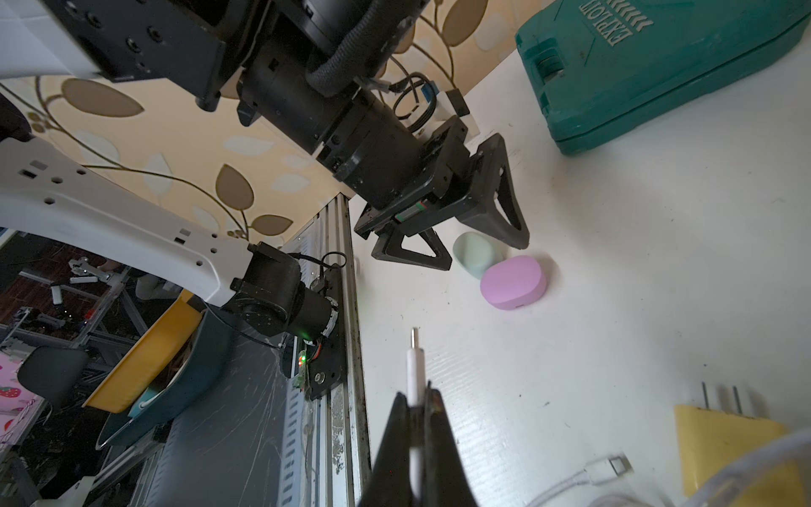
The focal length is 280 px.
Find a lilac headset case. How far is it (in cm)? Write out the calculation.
Pixel: (513, 282)
Opposite edges: (483, 295), (542, 271)
Apparent size = √((542 − 483)² + (295 − 271)²) = 64 px
Physical size ≈ 5.8 cm
Depth = focal length × physical size ÷ apparent size = 280 × 5.8 ÷ 64 = 25.4 cm
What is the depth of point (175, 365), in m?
0.597
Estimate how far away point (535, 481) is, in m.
0.200
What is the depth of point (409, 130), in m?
0.220
